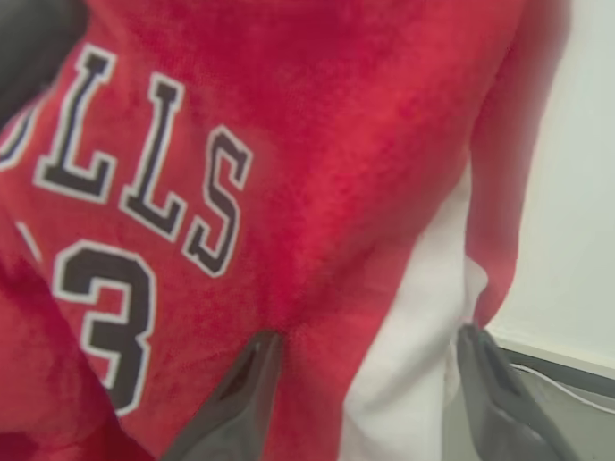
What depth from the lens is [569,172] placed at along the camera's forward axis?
55.8 cm

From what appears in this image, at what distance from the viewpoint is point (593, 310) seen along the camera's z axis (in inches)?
23.85

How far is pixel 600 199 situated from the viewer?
53.7cm

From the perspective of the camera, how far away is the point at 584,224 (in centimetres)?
56.8

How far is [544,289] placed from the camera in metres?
0.660

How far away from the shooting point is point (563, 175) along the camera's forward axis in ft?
1.852

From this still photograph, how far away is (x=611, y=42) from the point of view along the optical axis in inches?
18.35
